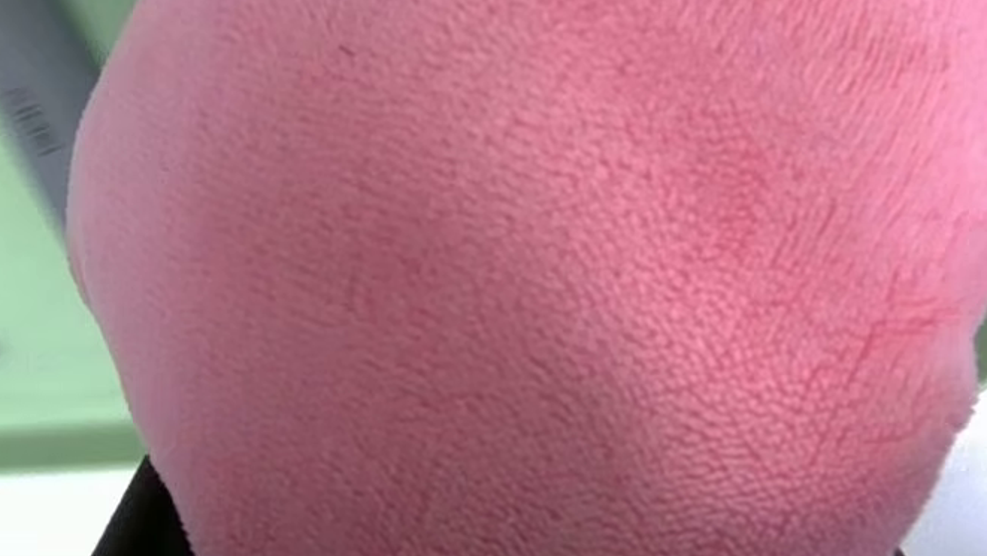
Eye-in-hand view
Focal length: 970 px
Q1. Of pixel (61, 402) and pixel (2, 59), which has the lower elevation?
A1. pixel (61, 402)

